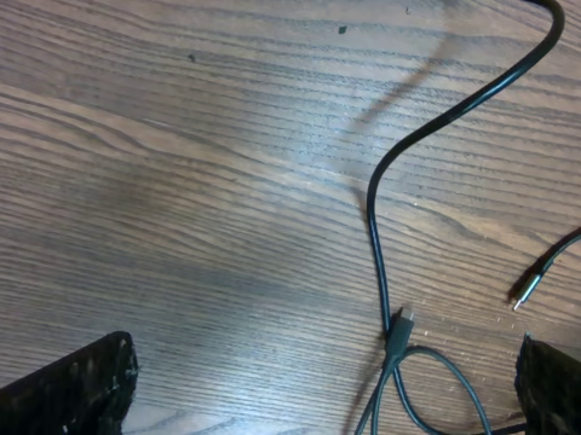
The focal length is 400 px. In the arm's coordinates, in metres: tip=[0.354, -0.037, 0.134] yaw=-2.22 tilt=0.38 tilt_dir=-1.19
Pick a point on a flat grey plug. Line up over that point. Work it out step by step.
Flat grey plug: at (403, 325)
Where the gripper would land: (282, 243)
Offset right in the image: about 0.077 m
Offset up in the image: about -0.056 m
Image right, in the arm's axes = (cos(yaw), sin(yaw)) = (cos(-2.22), sin(-2.22)) = (-0.605, -0.797)
Image up, in the arm's axes = (-sin(yaw), cos(yaw)) = (0.797, -0.605)
Move = offset right * image right + offset up * image up = 0.077 * (-0.605, -0.797) + (-0.056) * (0.797, -0.605) = (-0.091, -0.027) m
Target = tip + move = (0.354, -0.037) + (-0.091, -0.027) = (0.263, -0.064) m
Length of the move = sqrt((-0.091)^2 + (-0.027)^2) = 0.095 m
Lined up to begin with (within 0.02 m)? 0.095 >= 0.02, so no
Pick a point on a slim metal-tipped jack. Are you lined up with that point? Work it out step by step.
Slim metal-tipped jack: at (525, 290)
Where the gripper would land: (282, 243)
Offset right in the image: about 0.165 m
Offset up in the image: about -0.037 m
Image right, in the arm's axes = (cos(yaw), sin(yaw)) = (cos(-2.22), sin(-2.22)) = (-0.605, -0.797)
Image up, in the arm's axes = (-sin(yaw), cos(yaw)) = (0.797, -0.605)
Move = offset right * image right + offset up * image up = 0.165 * (-0.605, -0.797) + (-0.037) * (0.797, -0.605) = (-0.129, -0.109) m
Target = tip + move = (0.354, -0.037) + (-0.129, -0.109) = (0.225, -0.146) m
Length of the move = sqrt((-0.129)^2 + (-0.109)^2) = 0.169 m
Lined up (within 0.02 m)? 0.169 >= 0.02, so no
